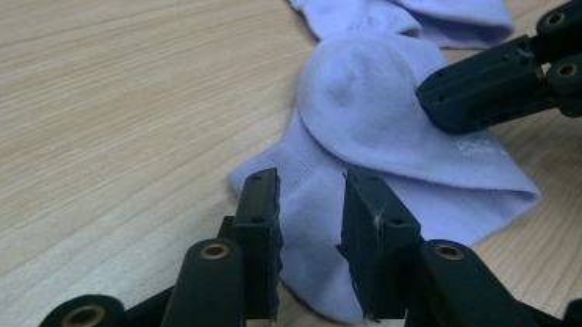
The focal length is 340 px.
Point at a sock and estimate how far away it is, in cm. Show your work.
Position in the image: (460, 24)
Endpoints: (308, 24), (512, 24)
Span in the image = 512 − 308 = 204 px
True span ≈ 10.5 cm
Distance = focal length × true span / span in the image = 340 × 10.5 / 204 = 17.5 cm
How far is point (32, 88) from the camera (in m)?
0.137
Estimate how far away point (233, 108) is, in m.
0.142
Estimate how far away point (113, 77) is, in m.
0.144
